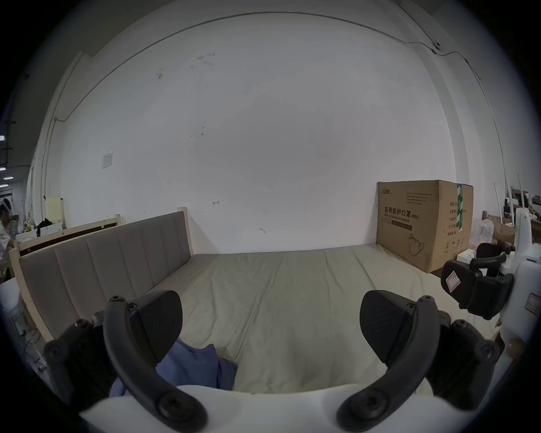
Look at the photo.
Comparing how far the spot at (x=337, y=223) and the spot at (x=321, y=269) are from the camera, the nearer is the spot at (x=321, y=269).
